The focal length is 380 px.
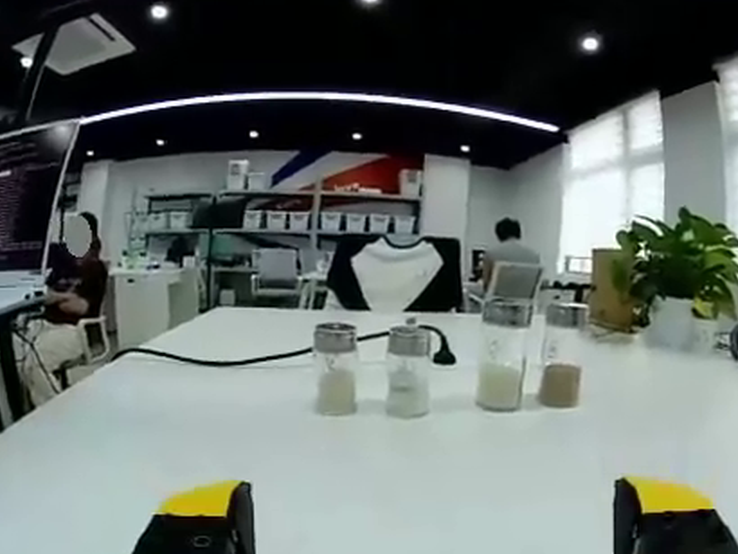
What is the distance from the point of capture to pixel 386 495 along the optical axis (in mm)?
232

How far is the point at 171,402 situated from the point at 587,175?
13.874ft

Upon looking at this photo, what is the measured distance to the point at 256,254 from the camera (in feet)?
16.755

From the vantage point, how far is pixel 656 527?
2.15 inches

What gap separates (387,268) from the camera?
1.321 meters

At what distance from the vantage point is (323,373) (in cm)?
37.4

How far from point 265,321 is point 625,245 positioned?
3.238 ft

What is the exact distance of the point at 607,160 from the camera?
10.355ft

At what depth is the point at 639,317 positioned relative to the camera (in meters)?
0.927

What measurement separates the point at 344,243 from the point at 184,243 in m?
4.422

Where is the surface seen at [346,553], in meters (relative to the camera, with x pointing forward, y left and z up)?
(0.172, 0.020, -0.152)

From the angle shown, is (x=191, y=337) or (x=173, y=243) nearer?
(x=191, y=337)

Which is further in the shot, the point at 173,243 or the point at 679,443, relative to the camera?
the point at 173,243

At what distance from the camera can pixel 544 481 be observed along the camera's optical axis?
238 millimetres

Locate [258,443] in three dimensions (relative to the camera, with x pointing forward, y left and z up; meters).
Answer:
(0.302, 0.103, -0.142)

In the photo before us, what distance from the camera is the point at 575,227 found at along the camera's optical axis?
3728mm

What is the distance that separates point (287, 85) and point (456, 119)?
7.407ft

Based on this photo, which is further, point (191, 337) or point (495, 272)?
point (495, 272)

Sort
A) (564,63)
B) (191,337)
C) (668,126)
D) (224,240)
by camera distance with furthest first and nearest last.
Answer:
(224,240)
(564,63)
(668,126)
(191,337)

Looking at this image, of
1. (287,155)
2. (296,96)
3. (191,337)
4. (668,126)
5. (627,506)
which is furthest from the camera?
(287,155)

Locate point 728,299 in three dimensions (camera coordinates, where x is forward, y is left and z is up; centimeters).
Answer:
(63.2, -89.2, -2.7)

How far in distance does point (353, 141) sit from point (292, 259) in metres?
2.035

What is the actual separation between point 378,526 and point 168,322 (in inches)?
140.76
